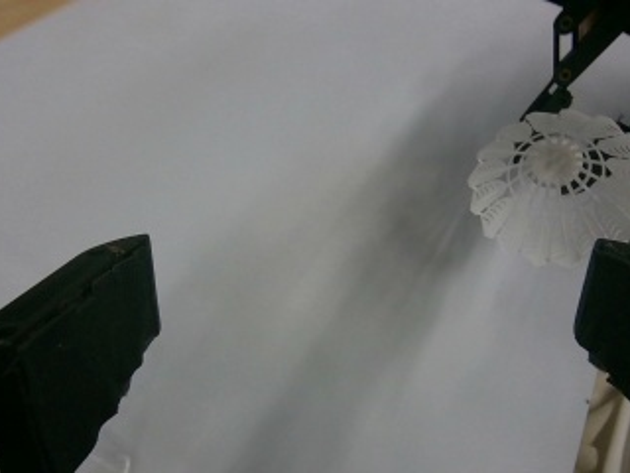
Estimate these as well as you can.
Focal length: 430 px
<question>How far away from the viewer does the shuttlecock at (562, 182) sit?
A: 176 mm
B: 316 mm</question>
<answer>A</answer>
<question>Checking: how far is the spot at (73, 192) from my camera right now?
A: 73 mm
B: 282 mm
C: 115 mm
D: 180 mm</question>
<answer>B</answer>
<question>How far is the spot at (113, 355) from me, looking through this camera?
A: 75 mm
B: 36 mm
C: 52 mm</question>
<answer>A</answer>
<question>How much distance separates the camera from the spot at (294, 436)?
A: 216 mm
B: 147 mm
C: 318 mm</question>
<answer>A</answer>
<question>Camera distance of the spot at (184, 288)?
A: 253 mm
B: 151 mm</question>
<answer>A</answer>
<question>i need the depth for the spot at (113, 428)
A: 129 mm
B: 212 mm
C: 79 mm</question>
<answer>B</answer>
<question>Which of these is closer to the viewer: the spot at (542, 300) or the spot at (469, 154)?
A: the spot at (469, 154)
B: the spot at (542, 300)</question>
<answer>B</answer>
